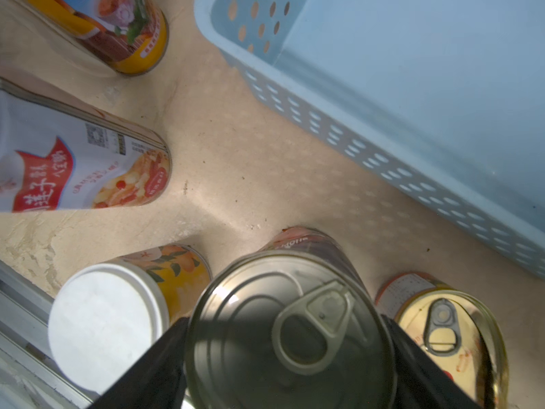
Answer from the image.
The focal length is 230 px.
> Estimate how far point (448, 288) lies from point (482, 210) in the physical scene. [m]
0.066 metres
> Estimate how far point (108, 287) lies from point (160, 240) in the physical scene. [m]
0.079 metres
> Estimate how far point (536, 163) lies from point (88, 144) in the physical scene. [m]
0.303 metres
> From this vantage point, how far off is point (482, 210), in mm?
94 millimetres
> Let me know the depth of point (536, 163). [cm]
16.3 centimetres
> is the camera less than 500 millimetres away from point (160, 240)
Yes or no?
yes
